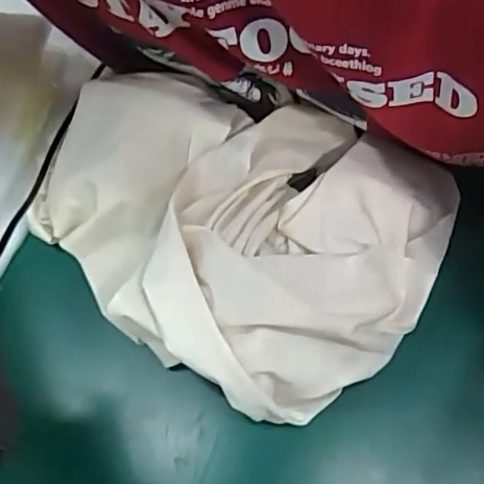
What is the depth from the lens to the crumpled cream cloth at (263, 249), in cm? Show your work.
Opposite edges: (56, 153), (419, 320)
True size across the view ≈ 22.2 cm
Apparent size = √((419 − 56)² + (320 − 153)²) = 400 px
Focal length ≈ 600 px
Distance from the camera = focal length × true size ÷ apparent size = 600 × 22.2 ÷ 400 = 33.3 cm
